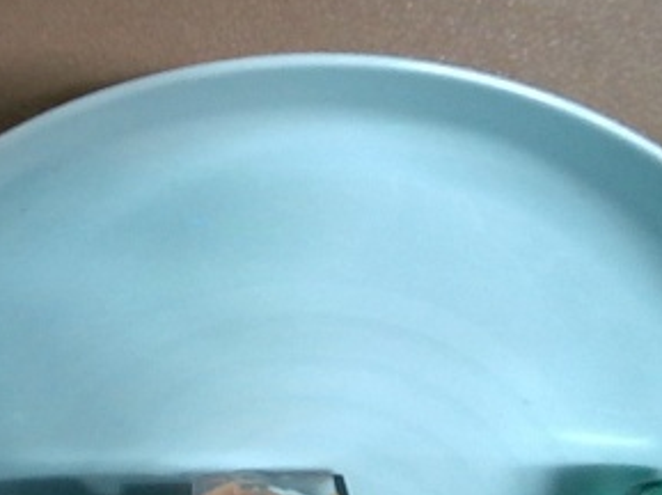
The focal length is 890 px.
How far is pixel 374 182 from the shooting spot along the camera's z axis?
0.14m

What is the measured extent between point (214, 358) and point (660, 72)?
0.08 m

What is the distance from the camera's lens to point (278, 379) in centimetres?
14.4

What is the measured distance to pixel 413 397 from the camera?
148mm

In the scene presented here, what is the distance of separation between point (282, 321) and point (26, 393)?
43 millimetres

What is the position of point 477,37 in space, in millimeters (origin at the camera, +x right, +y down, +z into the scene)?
(22, -32, 140)

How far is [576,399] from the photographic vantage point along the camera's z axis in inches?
5.95

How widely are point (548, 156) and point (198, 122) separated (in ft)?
0.17

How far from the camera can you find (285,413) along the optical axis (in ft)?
0.48

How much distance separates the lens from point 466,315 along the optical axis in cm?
14.6

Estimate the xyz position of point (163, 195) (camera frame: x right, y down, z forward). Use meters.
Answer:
(-0.026, -0.008, 0.135)

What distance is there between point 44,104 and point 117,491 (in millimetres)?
65

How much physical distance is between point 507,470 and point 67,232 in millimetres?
83

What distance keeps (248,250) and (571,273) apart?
0.05 m

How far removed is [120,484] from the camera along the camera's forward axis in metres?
0.14

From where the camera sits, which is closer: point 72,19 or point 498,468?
point 72,19

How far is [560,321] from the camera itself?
0.483 ft

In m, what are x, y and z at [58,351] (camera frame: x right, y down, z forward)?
(-0.044, 0.017, 0.138)

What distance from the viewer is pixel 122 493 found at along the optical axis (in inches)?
5.67
